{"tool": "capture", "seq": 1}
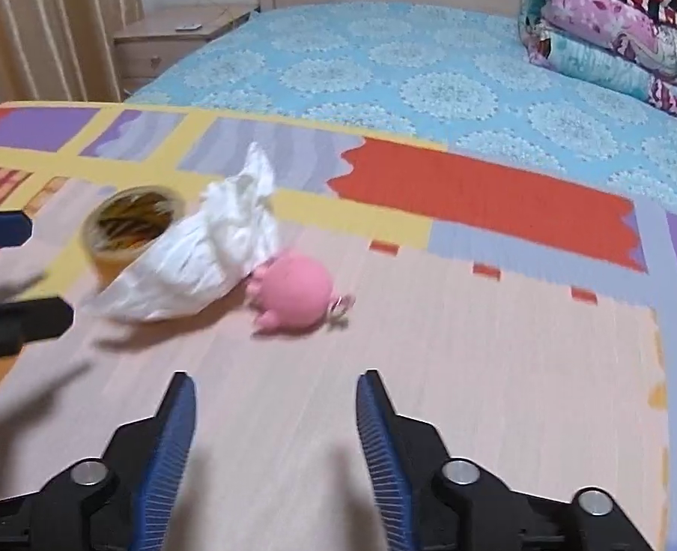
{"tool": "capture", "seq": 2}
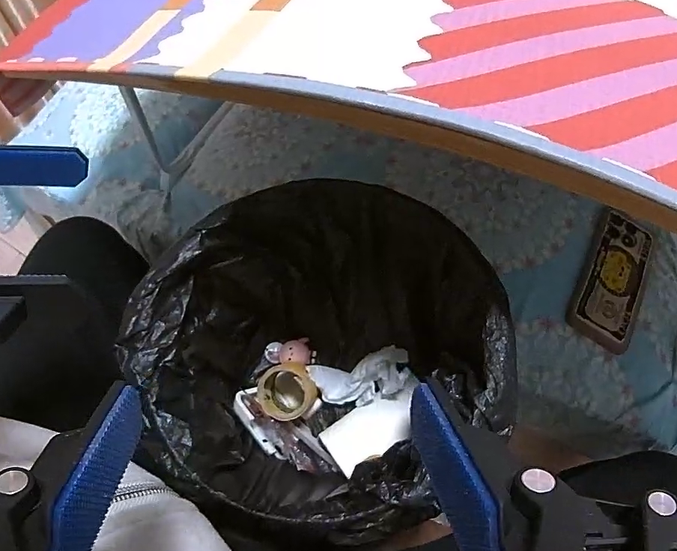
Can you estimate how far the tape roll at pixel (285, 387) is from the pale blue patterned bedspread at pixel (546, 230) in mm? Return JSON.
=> {"estimate_mm": 312}
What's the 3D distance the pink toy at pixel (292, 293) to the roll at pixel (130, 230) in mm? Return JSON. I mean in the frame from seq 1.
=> {"estimate_mm": 76}
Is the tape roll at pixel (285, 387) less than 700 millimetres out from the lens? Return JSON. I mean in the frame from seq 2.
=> {"estimate": true}
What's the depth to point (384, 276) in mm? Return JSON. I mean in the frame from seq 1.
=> {"estimate_mm": 207}
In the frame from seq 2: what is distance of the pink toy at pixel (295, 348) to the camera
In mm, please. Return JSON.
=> {"estimate_mm": 426}
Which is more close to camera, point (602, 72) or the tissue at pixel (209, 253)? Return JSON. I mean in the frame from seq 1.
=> {"estimate": "tissue at pixel (209, 253)"}
